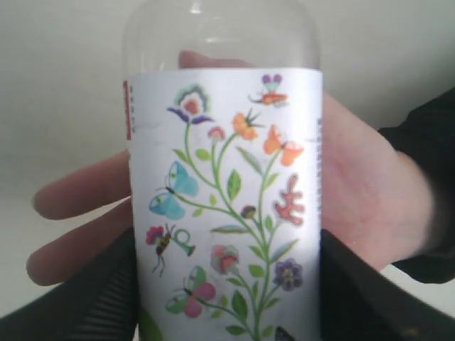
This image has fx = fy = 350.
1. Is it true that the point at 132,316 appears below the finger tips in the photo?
Yes.
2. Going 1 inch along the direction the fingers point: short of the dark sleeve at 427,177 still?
Yes
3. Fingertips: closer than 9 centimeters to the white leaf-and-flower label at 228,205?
Yes
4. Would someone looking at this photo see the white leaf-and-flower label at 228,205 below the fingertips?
No.
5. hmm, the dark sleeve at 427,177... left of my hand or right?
I'd say right.
